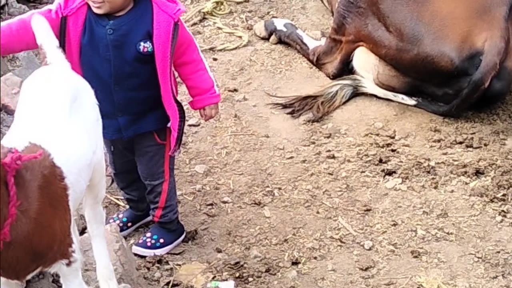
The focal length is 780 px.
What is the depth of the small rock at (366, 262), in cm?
283.4
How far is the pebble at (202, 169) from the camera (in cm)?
331.6
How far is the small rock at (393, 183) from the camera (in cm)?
324.2
